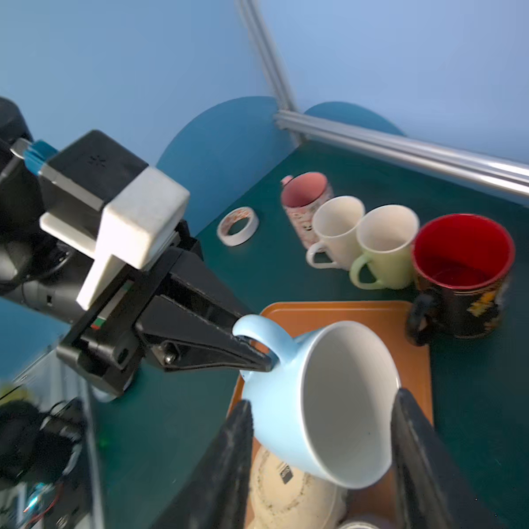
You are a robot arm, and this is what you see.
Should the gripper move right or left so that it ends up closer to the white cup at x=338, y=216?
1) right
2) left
1
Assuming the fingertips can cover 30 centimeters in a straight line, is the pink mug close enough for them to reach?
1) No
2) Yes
1
